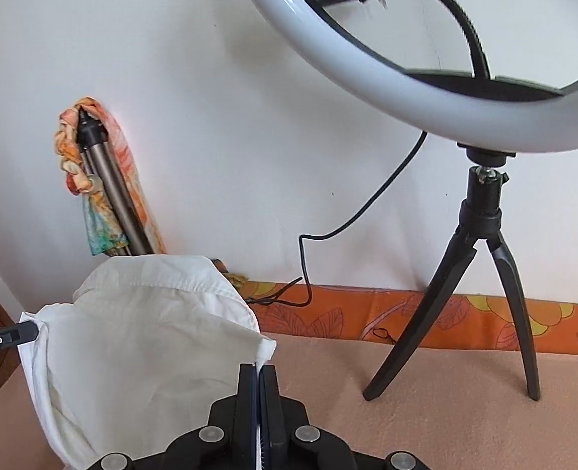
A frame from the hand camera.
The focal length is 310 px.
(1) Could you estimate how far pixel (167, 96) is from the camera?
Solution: 323 millimetres.
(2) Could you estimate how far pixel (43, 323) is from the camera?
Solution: 198 millimetres.
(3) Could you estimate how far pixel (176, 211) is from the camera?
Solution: 421 millimetres.
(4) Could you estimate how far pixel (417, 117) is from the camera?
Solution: 162 millimetres.
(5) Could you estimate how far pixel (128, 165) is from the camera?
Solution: 376 millimetres.
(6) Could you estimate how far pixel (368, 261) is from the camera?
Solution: 363 millimetres.
